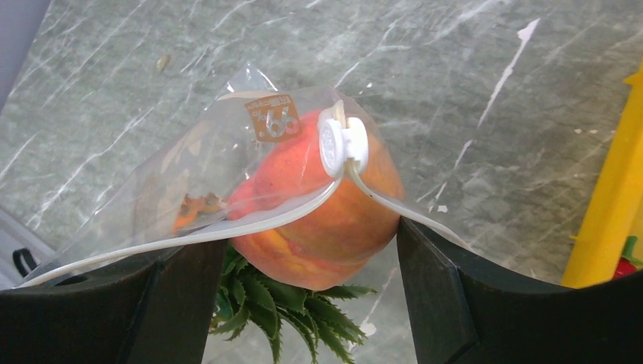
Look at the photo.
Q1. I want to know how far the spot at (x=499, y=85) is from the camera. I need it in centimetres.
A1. 27.6 centimetres.

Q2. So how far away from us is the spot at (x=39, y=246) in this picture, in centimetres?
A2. 38.0 centimetres.

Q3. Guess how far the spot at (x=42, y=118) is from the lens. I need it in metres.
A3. 0.392 metres.

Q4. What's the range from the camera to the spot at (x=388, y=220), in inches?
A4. 5.2 inches.

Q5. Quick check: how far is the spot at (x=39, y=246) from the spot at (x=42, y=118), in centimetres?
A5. 15.2 centimetres.

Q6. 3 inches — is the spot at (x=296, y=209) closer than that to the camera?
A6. No.

